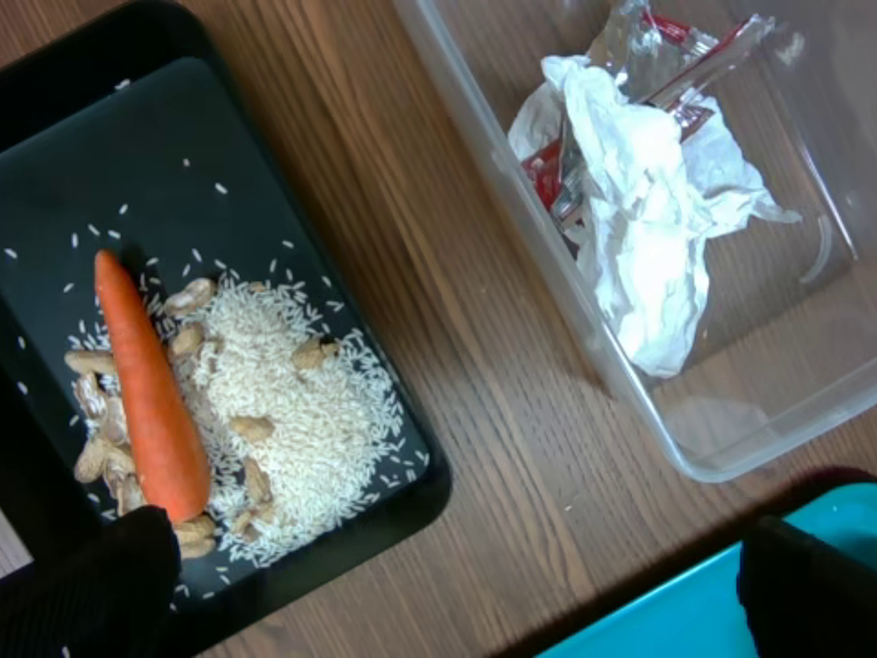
How far ahead, along the approach direction, is the carrot at <169, 450> from the gripper fingers?

about 0.156 m

side-to-side offset of the carrot at <169, 450> from fingertips

0.139 m left

To have my jaws aim straight at the black tray at <53, 145>, which way in my camera view: up or down?

up

What forward advance puts the fingertips level with the black tray at <53, 145>?

about 0.231 m

